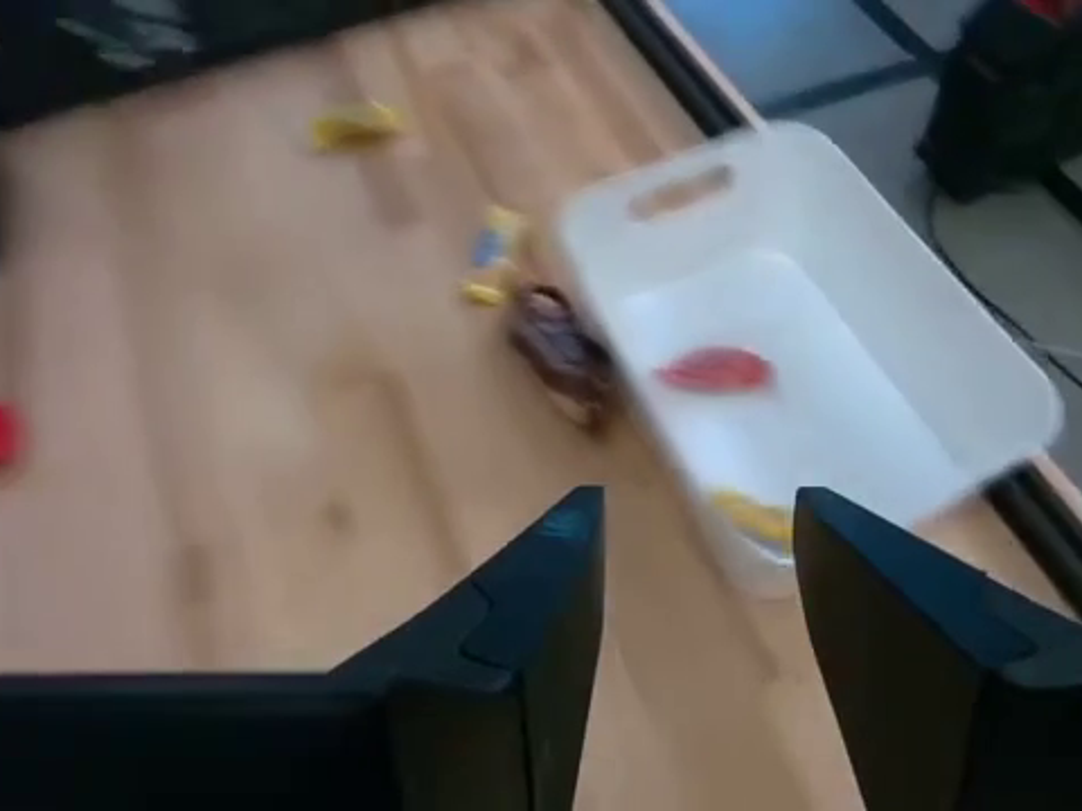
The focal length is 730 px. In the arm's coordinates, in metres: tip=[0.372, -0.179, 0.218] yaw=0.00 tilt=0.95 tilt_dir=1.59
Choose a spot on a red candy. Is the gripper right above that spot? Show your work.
Red candy: pixel (720, 370)
Where the gripper would land: (691, 758)
Error right in the image ~ 0.018 m
Error up in the image ~ 0.170 m
Image right, in the arm's axes = (cos(yaw), sin(yaw)) = (cos(0.00), sin(0.00)) = (1.000, 0.000)
Image up, in the arm's axes = (-sin(yaw), cos(yaw)) = (0.000, 1.000)
Move = error right * image right + error up * image up = 0.018 * (1.000, 0.000) + 0.170 * (0.000, 1.000) = (0.018, 0.170) m
New position = tip + move = (0.372, -0.179) + (0.018, 0.170) = (0.390, -0.009) m
Length of the move = sqrt(0.018**2 + 0.170**2) = 0.171 m
Lined up (within 0.02 m)? 0.171 >= 0.02, so no
